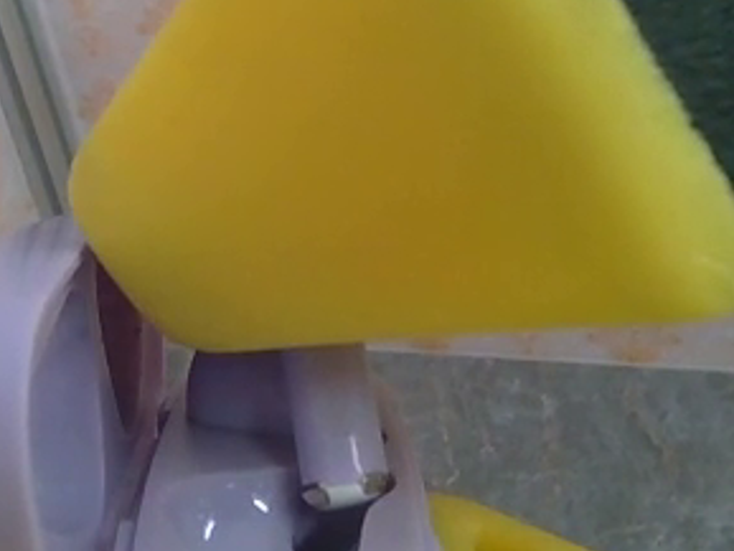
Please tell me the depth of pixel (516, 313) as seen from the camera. Approximately 5.6 centimetres.
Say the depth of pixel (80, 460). It's 6.1 centimetres away.
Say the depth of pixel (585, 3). Approximately 4.6 centimetres.
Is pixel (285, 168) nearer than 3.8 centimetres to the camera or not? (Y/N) N.
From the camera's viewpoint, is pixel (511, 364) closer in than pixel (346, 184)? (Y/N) N.
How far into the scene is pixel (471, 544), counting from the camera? It's roughly 7.9 centimetres from the lens.
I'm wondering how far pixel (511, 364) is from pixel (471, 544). Close to 58.1 centimetres.
